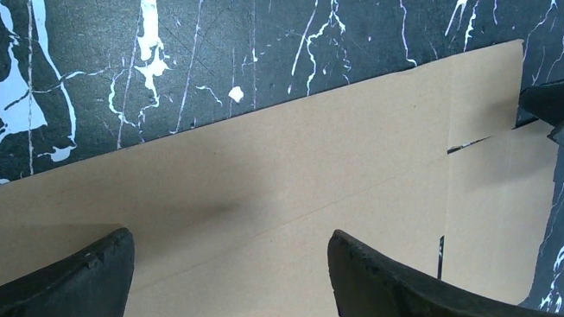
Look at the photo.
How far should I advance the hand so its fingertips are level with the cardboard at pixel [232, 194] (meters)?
Approx. 0.024 meters.
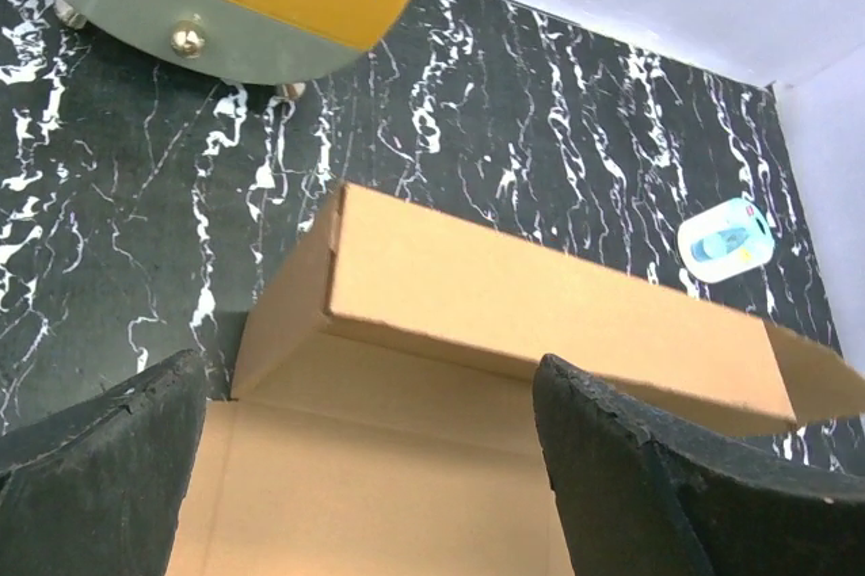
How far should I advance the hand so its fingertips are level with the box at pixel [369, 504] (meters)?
Approx. 0.060 meters.
